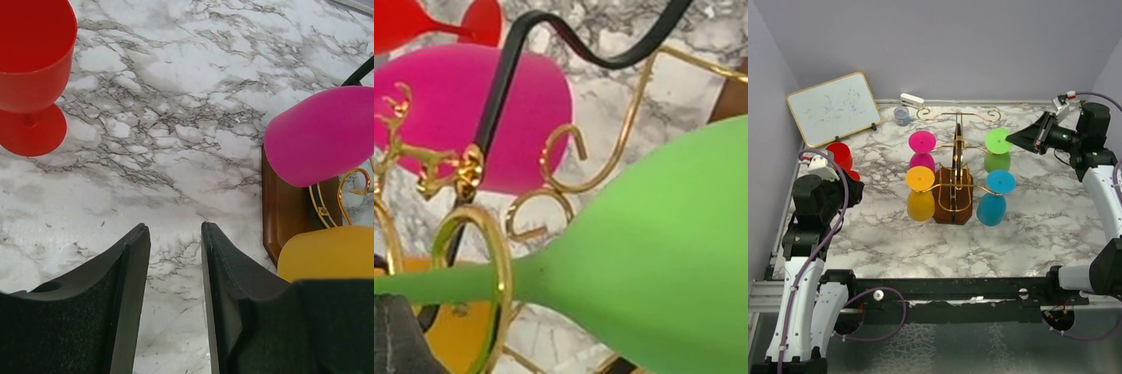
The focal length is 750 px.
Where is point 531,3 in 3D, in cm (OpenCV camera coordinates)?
(-2.6, -15.6, 64.4)

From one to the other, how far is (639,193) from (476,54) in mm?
223

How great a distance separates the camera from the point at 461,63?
1.248 feet

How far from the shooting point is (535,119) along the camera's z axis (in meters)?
0.392

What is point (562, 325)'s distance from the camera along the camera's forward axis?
22.18 inches

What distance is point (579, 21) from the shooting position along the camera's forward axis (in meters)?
0.590

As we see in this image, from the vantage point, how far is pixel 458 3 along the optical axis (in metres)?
0.742

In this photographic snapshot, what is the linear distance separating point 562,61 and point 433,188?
0.324 m

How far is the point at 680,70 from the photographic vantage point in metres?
0.503

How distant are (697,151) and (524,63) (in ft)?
0.731

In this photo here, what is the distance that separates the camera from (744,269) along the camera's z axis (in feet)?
0.578

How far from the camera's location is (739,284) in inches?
6.93

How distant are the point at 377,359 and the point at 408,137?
27.8cm

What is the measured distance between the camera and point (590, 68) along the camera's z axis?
0.573 meters

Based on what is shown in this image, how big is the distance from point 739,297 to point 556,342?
40.1 cm

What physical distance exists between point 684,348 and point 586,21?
1.421 feet

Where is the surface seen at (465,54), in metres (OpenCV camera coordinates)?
(-0.050, -0.069, 0.386)

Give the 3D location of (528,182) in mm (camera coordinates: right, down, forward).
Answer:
(-19, -2, 406)
